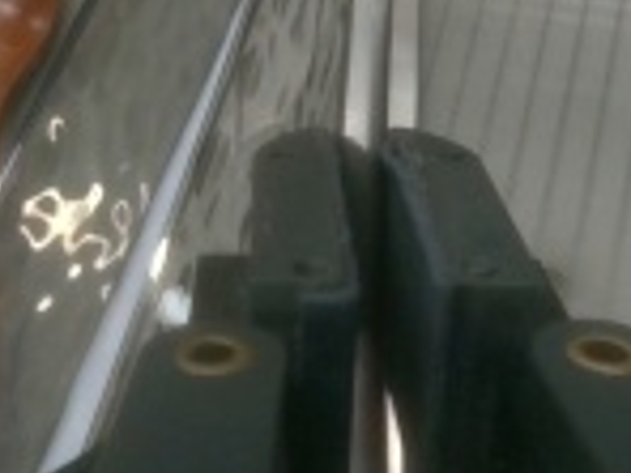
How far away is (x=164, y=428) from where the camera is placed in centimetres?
6.2

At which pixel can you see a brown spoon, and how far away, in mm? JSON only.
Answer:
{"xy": [2, 14], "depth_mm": 292}

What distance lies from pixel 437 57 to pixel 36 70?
130mm

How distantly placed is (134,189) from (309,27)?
0.225 feet

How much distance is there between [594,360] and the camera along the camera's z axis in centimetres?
7.3

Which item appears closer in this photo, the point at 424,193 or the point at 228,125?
the point at 424,193

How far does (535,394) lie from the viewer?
0.07 meters

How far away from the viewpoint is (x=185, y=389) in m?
0.07

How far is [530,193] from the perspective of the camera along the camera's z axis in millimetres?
263

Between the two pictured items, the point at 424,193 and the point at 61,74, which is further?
the point at 61,74

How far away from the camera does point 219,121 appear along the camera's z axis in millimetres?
206

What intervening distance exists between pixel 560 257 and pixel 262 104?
0.303 ft

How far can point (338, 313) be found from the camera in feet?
0.25

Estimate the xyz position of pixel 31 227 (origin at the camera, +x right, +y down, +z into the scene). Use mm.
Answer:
(-68, -2, 221)

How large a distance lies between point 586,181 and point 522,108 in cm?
2.8

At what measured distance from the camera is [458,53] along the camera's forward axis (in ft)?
0.92

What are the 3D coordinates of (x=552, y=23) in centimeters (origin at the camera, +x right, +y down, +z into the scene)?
(7.1, -6.5, 27.8)
